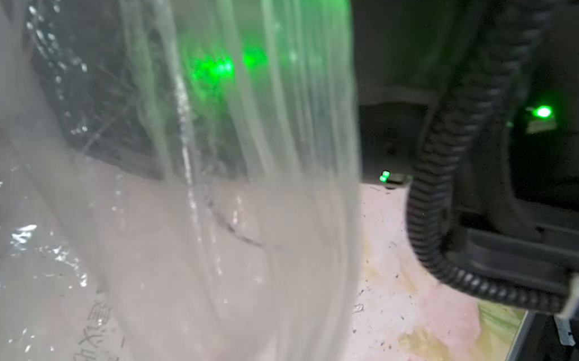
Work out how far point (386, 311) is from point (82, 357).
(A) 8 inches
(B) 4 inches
A
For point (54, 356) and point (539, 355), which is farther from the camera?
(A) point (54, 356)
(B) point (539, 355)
B
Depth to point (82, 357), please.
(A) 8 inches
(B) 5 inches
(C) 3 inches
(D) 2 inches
A
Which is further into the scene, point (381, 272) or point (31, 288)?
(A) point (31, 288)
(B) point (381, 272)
B
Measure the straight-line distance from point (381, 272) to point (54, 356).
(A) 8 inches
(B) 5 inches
A
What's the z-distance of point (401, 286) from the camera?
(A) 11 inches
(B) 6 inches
A
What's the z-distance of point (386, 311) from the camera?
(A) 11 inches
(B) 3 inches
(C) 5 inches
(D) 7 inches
A
